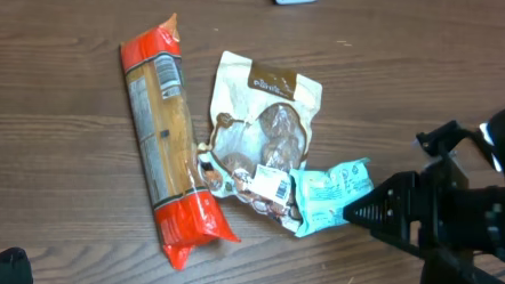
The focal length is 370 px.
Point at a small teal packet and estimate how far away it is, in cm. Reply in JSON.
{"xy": [328, 188], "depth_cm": 45.8}
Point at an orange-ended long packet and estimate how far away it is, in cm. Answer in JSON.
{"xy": [189, 214], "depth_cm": 38.9}
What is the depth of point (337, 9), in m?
0.630
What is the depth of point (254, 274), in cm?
42.8
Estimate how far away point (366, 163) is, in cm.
51.5
